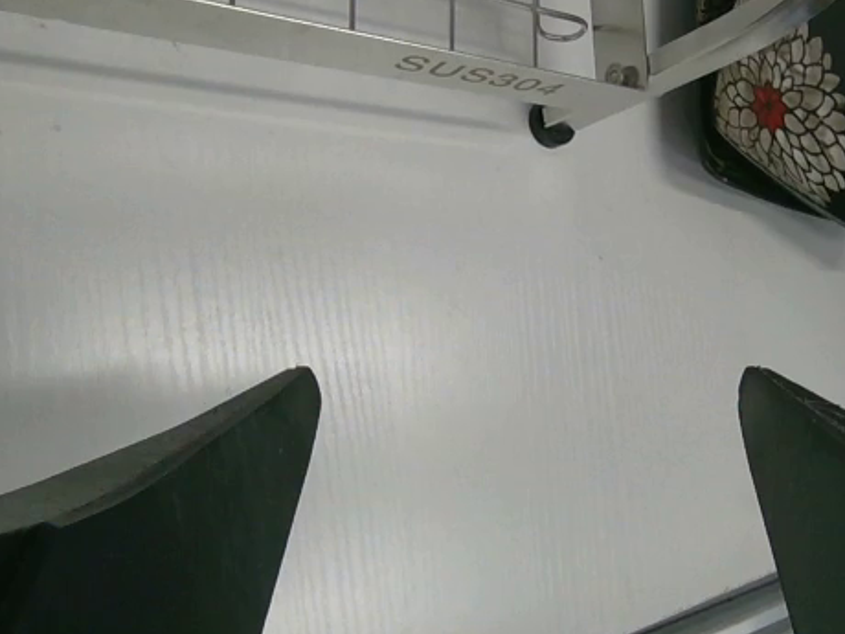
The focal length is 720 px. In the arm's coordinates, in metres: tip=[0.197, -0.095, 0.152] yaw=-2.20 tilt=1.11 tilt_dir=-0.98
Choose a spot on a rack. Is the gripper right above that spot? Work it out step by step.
Rack: pixel (568, 101)
Where the gripper would land: (304, 379)
Error right in the image ≈ 0.086 m
Error up in the image ≈ 0.112 m
Image right, in the arm's axes = (cos(yaw), sin(yaw)) = (cos(-2.20), sin(-2.20)) = (-0.589, -0.808)
Image up, in the arm's axes = (-sin(yaw), cos(yaw)) = (0.808, -0.589)
Move = error right × image right + error up × image up = 0.086 × (-0.589, -0.808) + 0.112 × (0.808, -0.589) = (0.040, -0.135) m
New position = tip + move = (0.197, -0.095) + (0.040, -0.135) = (0.237, -0.230) m
Distance to move = √(0.040² + (-0.135)²) = 0.141 m
Lined up (within 0.02 m)? 0.141 ≥ 0.02, so no
